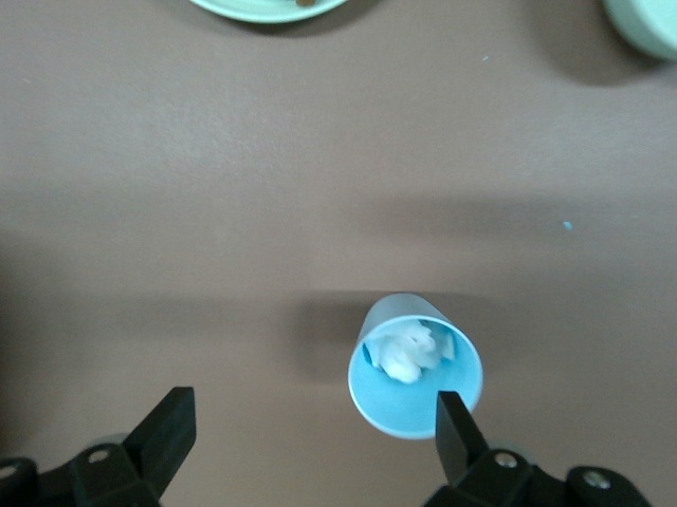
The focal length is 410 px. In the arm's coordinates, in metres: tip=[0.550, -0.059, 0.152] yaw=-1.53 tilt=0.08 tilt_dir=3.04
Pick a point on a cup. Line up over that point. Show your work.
Cup: at (400, 409)
Going straight down, the gripper lands at: (330, 304)
Offset right in the picture ~ 0.047 m
Offset up in the picture ~ -0.056 m
Picture right, in the arm's axes = (cos(yaw), sin(yaw)) = (cos(-1.53), sin(-1.53)) = (0.041, -0.999)
Picture up, in the arm's axes = (-sin(yaw), cos(yaw)) = (0.999, 0.041)
Move = offset right * picture right + offset up * picture up = 0.047 * (0.041, -0.999) + (-0.056) * (0.999, 0.041) = (-0.054, -0.049) m
New position = tip + move = (0.550, -0.059) + (-0.054, -0.049) = (0.496, -0.108) m
Length of the move = sqrt((-0.054)**2 + (-0.049)**2) = 0.073 m
Lined up to begin with (within 0.02 m)? 0.073 >= 0.02, so no
